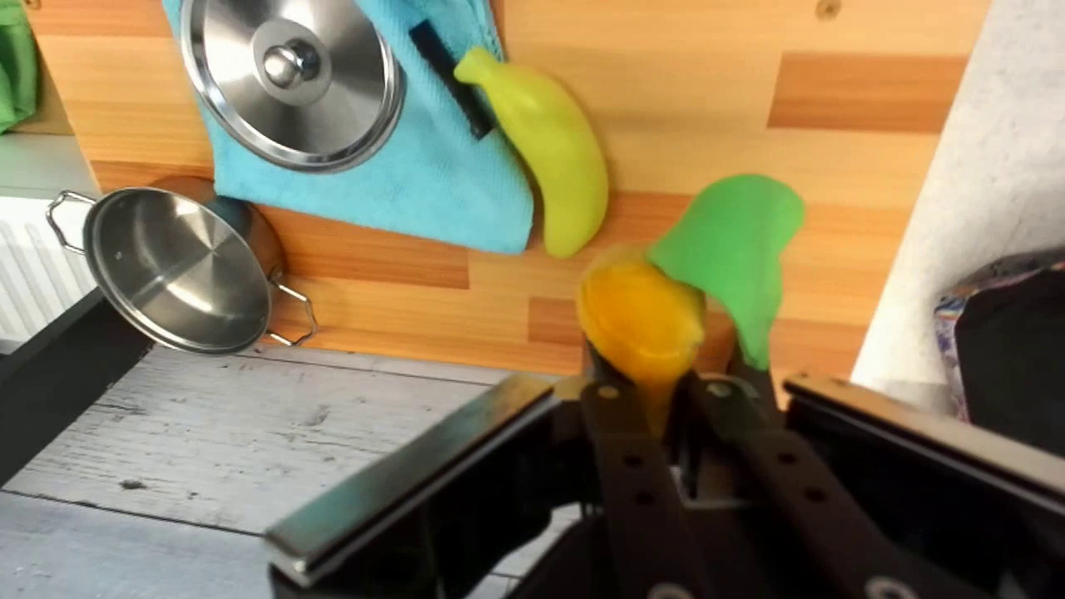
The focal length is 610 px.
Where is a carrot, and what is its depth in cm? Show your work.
Position in the image: (642, 312)
Endpoints: (607, 359), (701, 293)
Apparent size = sqrt((701 - 607)^2 + (359 - 293)^2) = 115 px
Actual size ≈ 2.6 cm
Depth = focal length * actual size / apparent size = 610 * 2.6 / 115 = 13.8 cm
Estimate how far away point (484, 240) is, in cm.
27.7
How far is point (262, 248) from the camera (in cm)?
29.5
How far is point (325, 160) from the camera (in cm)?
27.5
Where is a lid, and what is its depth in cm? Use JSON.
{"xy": [284, 116], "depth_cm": 26.9}
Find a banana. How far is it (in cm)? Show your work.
Position in the image: (565, 157)
Endpoints: (504, 63), (594, 237)
Apparent size = sqrt((594 - 504)^2 + (237 - 63)^2) = 196 px
Actual size ≈ 8.0 cm
Depth = focal length * actual size / apparent size = 610 * 8.0 / 196 = 24.9 cm
